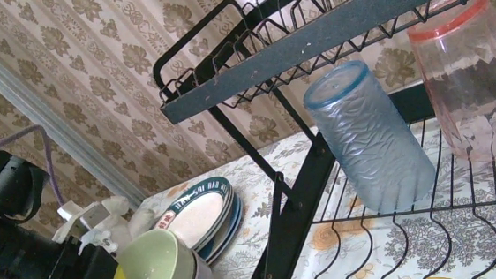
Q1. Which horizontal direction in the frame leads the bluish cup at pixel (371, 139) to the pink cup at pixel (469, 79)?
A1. Right.

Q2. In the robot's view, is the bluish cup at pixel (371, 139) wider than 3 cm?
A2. Yes.

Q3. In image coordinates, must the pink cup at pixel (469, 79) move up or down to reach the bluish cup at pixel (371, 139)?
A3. Down.

